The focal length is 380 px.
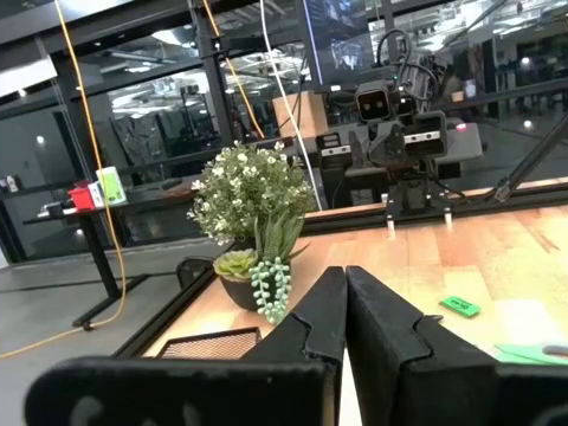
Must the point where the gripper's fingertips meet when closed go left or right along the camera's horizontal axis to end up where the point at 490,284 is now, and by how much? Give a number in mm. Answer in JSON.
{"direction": "right", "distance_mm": 241}

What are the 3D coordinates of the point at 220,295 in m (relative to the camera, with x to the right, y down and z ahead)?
(-0.100, 0.131, 0.616)

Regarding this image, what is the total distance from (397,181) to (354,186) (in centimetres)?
33.5

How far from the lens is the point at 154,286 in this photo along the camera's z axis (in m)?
2.944

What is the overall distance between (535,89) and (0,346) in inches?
169.96

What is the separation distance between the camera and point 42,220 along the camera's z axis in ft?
8.034

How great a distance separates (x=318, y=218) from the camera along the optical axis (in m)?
0.843

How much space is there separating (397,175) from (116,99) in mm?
3634

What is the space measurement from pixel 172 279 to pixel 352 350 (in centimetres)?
310.6

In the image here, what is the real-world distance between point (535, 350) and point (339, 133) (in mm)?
377

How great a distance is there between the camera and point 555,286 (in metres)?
0.422

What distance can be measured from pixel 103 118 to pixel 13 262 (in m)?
1.933

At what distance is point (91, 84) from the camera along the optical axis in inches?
147.23

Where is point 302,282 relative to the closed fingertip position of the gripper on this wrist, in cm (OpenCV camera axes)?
(1.2, 8.8, 48.7)

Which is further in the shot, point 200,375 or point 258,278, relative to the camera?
point 258,278

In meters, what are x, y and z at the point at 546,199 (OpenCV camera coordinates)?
(0.468, -0.024, 0.650)

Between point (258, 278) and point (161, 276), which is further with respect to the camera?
point (161, 276)

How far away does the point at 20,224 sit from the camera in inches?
162.68

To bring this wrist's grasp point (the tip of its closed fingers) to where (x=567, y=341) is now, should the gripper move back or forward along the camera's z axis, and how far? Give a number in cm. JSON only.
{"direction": "forward", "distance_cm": 22.8}

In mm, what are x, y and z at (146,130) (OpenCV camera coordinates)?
(-1310, -785, 3751)

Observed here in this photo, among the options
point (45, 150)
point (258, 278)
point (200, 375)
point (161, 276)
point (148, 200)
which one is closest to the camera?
point (200, 375)

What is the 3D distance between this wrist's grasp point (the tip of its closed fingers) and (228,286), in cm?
43.5

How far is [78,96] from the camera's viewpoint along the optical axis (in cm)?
370.0

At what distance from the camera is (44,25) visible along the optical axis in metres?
3.228

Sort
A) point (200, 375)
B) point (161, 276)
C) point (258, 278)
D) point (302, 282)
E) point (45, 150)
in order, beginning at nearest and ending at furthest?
point (200, 375) → point (258, 278) → point (302, 282) → point (161, 276) → point (45, 150)

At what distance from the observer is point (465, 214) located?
2.283 ft
